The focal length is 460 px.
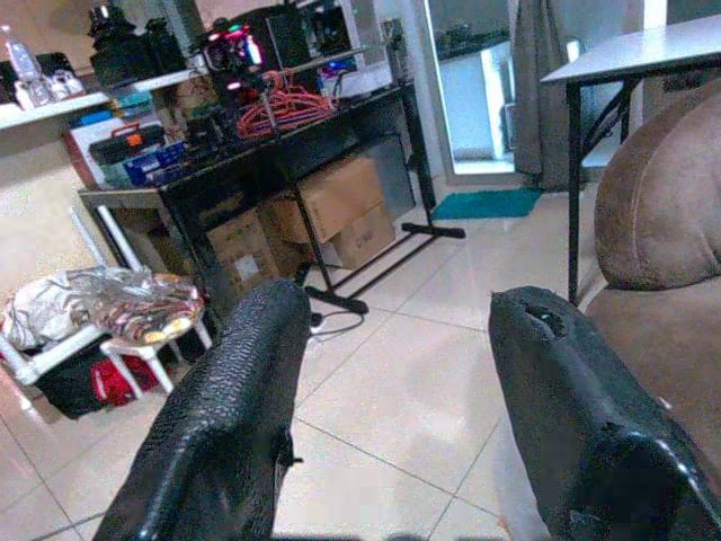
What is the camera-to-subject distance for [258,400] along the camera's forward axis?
65mm

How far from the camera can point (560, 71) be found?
1.189 meters

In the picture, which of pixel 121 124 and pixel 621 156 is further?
pixel 121 124

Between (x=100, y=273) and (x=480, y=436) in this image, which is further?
(x=100, y=273)

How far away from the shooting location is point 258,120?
1.607m

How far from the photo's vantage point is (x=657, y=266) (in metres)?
0.828

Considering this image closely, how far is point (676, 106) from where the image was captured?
2.820 ft

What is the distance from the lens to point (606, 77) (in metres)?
1.056

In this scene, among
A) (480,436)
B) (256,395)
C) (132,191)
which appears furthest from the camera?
(132,191)

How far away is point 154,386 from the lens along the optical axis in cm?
163.5

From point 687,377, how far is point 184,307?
1323 millimetres

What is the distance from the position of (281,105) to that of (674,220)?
3.926ft

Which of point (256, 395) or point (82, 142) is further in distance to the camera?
point (82, 142)

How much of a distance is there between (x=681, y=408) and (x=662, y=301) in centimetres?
24.8

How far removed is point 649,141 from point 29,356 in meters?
1.892

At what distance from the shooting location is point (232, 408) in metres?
0.062

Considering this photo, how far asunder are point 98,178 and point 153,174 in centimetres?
31.0

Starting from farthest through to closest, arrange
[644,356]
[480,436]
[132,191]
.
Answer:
[132,191] > [480,436] > [644,356]

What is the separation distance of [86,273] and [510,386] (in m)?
1.707

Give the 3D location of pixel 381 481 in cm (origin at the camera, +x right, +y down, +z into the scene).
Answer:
(3.0, 49.7, 107.5)

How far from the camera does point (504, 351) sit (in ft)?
0.308

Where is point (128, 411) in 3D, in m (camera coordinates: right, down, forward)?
(-0.817, 0.481, 1.547)

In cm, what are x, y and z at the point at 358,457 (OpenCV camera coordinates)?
(-2.4, 47.0, 115.3)
